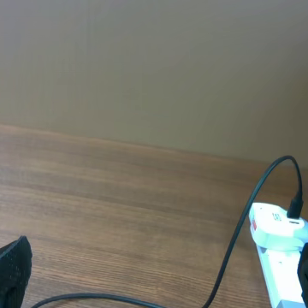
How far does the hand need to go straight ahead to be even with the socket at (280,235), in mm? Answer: I'd say 186 mm.
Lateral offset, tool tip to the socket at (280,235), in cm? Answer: That's 13.4 cm to the right.
